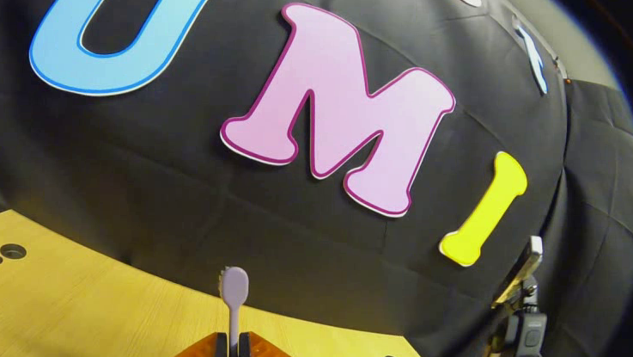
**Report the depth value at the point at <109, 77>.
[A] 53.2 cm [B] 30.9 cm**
B

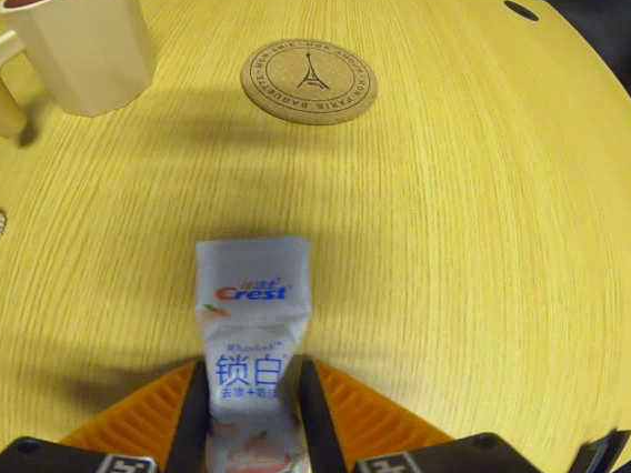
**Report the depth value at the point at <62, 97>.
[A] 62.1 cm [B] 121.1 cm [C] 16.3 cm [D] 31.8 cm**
C

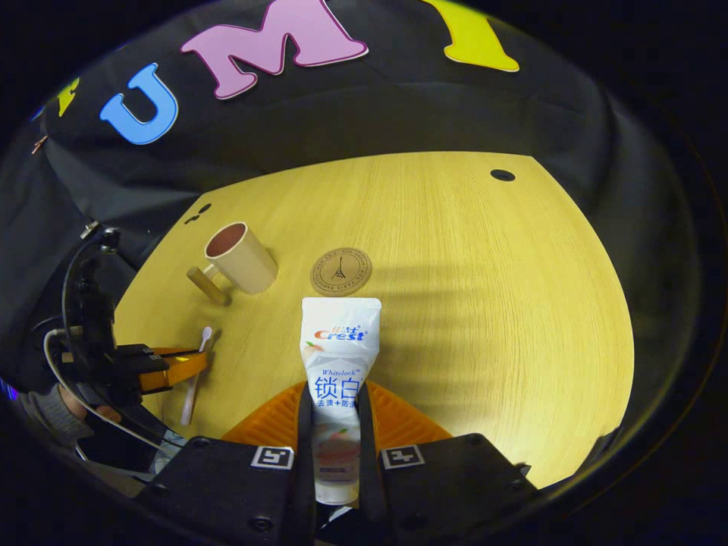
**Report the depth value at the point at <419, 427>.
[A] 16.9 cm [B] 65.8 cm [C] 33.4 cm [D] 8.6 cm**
D

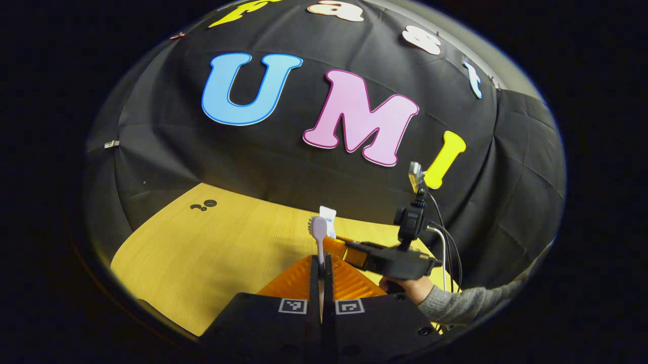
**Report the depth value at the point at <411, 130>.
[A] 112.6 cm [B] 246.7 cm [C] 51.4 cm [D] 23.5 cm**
C

